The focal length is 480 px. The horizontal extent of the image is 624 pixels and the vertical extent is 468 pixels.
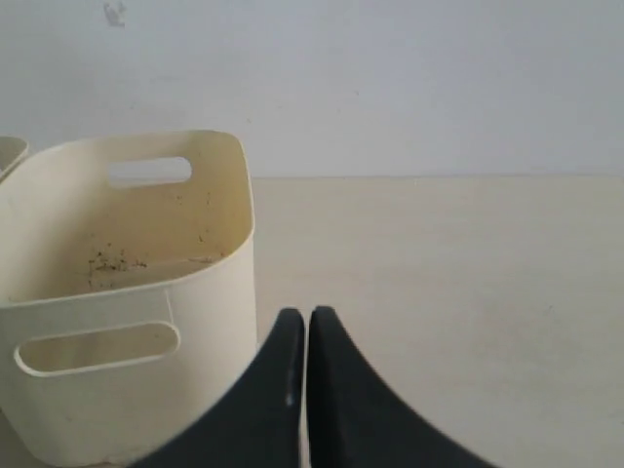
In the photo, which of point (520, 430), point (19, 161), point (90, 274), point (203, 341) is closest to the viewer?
point (203, 341)

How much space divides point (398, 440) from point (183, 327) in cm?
20.7

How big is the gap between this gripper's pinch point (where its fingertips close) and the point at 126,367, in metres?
0.180

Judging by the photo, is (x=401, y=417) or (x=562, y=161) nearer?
(x=401, y=417)

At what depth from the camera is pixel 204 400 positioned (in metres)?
0.299

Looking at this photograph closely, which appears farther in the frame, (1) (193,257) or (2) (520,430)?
(1) (193,257)

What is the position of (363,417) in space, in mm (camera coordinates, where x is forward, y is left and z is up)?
(71, -8, -30)

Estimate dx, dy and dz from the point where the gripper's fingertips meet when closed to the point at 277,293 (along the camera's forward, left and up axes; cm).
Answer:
(33.7, 3.1, -4.5)

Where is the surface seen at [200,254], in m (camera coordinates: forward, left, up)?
(0.504, 0.115, -0.043)

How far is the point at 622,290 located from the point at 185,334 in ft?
1.313

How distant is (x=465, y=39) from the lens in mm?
585

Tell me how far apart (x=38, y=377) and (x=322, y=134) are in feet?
1.556

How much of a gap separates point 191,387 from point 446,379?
18.8 cm

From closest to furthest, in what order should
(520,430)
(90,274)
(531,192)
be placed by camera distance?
(520,430) → (90,274) → (531,192)

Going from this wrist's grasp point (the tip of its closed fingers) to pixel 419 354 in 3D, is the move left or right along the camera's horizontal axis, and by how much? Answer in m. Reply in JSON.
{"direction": "right", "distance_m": 0.088}

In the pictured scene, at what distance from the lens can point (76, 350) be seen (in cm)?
38.4

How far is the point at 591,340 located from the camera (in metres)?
0.392

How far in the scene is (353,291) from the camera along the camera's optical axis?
0.457m

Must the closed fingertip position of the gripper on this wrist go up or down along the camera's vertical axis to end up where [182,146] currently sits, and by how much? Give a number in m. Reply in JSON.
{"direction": "up", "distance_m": 0.096}

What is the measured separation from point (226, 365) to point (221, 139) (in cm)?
23.0

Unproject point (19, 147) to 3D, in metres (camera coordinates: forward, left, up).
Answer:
(0.441, 0.264, 0.060)

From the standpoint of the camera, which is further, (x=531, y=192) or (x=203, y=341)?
(x=531, y=192)

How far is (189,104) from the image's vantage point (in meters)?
0.653

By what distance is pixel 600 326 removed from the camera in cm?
40.6

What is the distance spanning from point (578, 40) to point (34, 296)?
2.053 feet

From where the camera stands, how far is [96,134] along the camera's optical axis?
27.02 inches

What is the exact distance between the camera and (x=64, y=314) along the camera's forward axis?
0.750 feet
